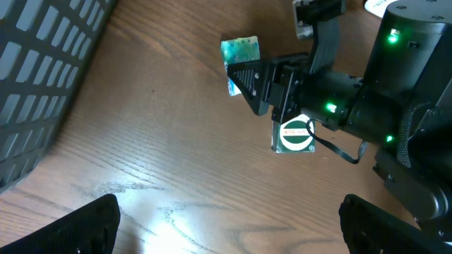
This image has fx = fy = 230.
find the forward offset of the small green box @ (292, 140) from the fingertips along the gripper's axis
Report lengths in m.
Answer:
0.230 m
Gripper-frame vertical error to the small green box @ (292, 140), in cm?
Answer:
9.7 cm down
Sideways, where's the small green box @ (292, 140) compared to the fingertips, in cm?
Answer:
9.8 cm to the right
